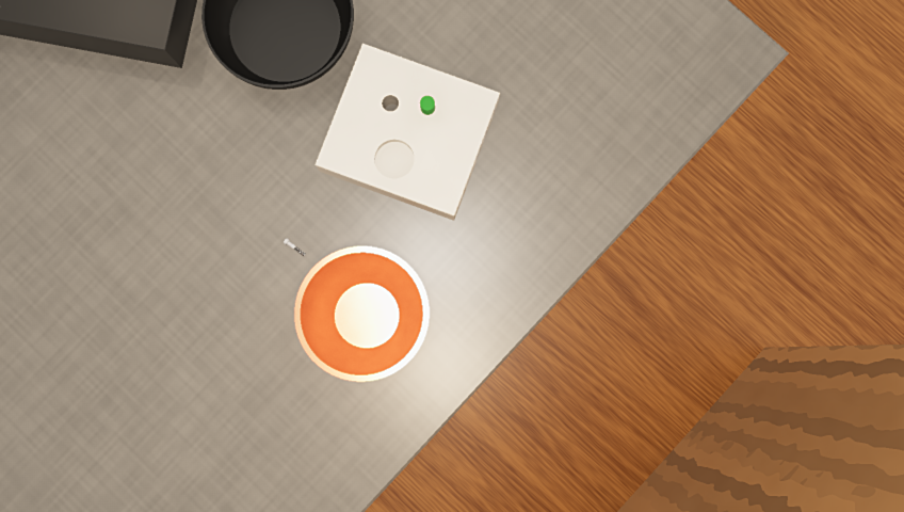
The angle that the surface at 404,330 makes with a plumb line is 28°.
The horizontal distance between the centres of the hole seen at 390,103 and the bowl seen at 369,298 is 160mm.
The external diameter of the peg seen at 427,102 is 11mm.
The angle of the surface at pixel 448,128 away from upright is 90°.
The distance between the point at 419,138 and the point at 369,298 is 127mm.
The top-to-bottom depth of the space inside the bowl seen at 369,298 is 38mm.
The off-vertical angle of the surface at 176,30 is 0°.
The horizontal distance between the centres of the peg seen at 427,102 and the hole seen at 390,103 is 28mm.
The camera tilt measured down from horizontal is 84°.
